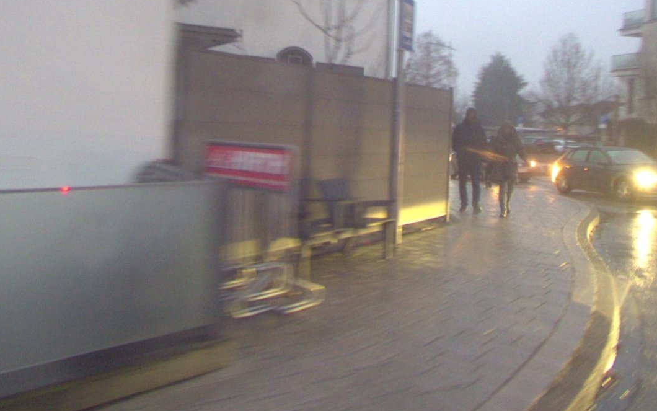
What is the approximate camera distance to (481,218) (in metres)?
9.85

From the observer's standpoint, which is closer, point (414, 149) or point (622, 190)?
point (414, 149)

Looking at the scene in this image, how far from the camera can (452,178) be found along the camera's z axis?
31.4 feet

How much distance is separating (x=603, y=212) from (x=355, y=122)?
7.08 meters

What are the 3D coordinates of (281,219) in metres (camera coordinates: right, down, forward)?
(-0.44, 0.12, 5.64)

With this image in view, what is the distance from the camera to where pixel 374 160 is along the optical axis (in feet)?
25.1

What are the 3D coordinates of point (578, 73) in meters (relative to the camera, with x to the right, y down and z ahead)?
(17.07, -8.73, 42.41)

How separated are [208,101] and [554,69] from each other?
39.4 m

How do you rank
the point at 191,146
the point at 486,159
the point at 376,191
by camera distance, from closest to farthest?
the point at 191,146, the point at 376,191, the point at 486,159

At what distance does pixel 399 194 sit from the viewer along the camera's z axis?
7513mm

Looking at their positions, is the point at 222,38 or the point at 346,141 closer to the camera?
the point at 346,141

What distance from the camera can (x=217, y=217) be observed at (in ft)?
18.0

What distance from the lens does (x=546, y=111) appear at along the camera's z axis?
4117 cm

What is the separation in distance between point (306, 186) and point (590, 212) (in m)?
7.34

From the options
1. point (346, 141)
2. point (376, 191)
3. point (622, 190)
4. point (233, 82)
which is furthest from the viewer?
point (622, 190)

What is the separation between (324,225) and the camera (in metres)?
6.89

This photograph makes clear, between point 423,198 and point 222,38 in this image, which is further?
point 222,38

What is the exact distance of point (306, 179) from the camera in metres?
6.57

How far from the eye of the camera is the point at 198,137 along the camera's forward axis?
5261 millimetres

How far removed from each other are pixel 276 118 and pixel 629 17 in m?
46.7

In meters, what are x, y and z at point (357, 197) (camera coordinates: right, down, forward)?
(0.35, -0.10, 7.41)

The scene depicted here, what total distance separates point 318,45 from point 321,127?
8.11 metres

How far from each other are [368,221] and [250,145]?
9.69ft
